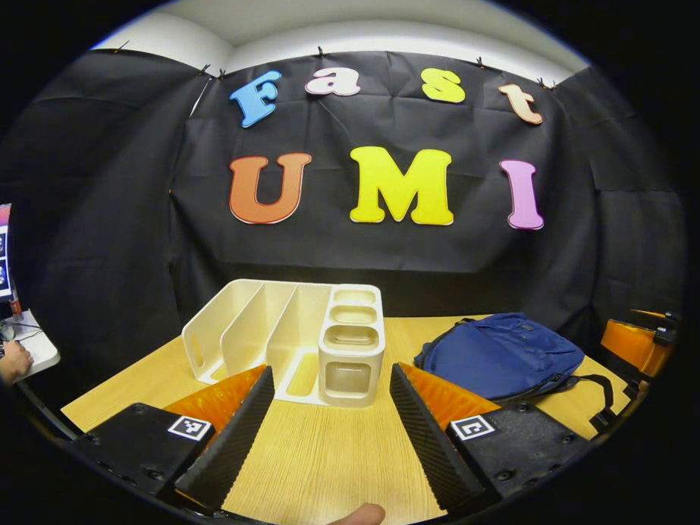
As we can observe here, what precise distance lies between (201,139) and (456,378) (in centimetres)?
114.0

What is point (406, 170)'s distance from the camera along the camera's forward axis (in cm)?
72.7

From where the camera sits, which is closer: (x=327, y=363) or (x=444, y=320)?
(x=327, y=363)

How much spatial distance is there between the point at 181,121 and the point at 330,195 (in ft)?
2.527

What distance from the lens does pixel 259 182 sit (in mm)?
740

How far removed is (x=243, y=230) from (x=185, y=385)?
0.582m

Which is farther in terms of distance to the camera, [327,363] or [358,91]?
[358,91]

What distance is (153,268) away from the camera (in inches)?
25.57

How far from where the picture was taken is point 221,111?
27.35 inches

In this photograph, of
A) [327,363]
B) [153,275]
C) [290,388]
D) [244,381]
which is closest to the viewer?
[244,381]

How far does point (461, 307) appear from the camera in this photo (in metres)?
0.796

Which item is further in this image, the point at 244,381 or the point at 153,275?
the point at 153,275

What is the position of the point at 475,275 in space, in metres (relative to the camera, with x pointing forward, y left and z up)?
(0.769, -0.441, -0.049)

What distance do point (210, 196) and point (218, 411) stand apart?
863mm

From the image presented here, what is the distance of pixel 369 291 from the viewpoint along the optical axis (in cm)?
48.5

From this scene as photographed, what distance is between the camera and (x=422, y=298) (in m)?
0.791

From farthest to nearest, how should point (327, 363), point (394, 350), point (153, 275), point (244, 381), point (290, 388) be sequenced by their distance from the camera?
point (153, 275), point (394, 350), point (290, 388), point (327, 363), point (244, 381)

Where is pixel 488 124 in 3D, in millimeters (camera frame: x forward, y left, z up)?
(673, -534, 598)

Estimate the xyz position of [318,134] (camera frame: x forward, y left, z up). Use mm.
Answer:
(716, 98, 494)

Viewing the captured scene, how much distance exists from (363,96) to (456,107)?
35.0 cm

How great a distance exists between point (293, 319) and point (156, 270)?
1.967ft

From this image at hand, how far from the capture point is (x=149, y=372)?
322 millimetres

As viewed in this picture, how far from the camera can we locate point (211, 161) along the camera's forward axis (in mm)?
721
